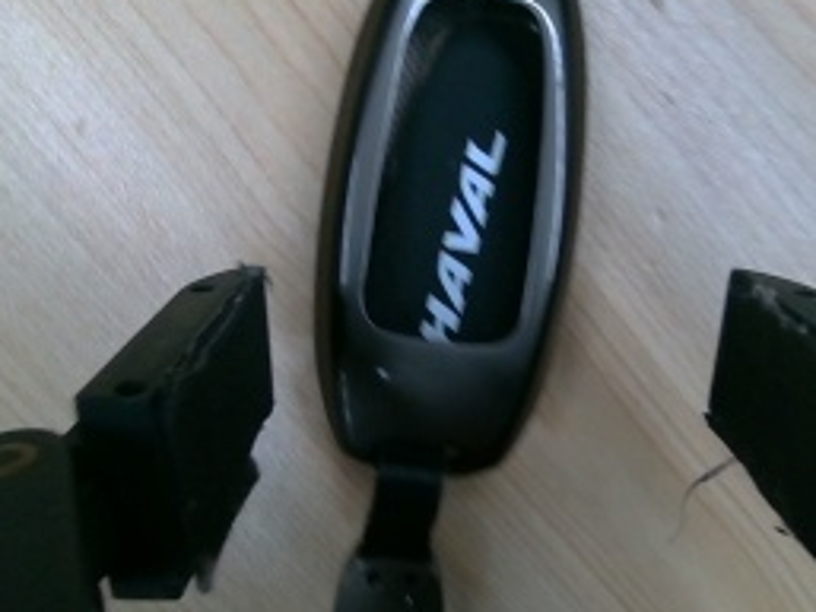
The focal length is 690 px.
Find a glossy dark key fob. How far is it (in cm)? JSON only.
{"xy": [458, 131], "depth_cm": 11.1}
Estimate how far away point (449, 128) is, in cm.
11.1
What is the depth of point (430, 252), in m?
0.111
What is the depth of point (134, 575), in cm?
7.0
